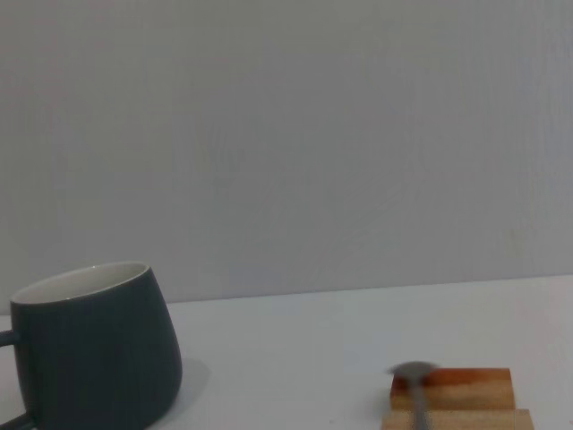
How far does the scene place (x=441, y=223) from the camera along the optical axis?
498mm

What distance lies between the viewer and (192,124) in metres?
0.51

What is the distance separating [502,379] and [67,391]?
0.776 ft

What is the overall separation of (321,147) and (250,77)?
0.294ft

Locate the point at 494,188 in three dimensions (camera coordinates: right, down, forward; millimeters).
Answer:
(179, -25, 485)

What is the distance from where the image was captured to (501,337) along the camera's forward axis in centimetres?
38.4

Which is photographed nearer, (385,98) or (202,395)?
(202,395)

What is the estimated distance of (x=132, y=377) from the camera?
31.3 centimetres

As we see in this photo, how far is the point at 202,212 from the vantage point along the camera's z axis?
53.3 centimetres

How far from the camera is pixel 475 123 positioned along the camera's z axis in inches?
18.59

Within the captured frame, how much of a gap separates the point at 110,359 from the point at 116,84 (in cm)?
29.5

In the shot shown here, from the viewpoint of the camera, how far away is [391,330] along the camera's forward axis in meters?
0.42

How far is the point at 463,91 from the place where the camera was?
46.7 centimetres

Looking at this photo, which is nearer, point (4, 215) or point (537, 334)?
point (537, 334)

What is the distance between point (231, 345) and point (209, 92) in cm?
22.7

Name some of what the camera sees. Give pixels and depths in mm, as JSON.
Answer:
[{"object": "grey cup", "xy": [94, 350], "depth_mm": 302}]

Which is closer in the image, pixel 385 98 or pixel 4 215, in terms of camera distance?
pixel 385 98

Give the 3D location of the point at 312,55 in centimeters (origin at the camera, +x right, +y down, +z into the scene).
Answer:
(1.8, -14.0, 47.4)
